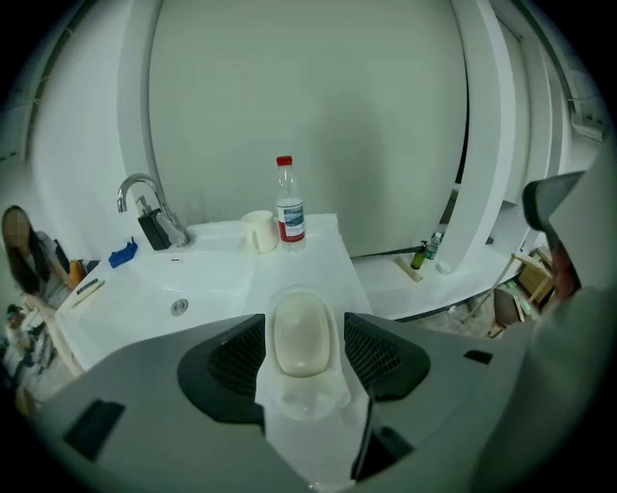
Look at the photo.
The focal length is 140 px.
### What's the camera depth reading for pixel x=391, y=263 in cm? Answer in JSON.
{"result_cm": 86.0}

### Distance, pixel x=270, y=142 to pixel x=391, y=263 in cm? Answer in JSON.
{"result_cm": 94.1}

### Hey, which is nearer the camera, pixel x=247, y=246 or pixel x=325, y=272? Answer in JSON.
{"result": "pixel x=325, y=272"}

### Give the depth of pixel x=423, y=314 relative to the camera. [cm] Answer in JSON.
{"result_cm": 57.9}

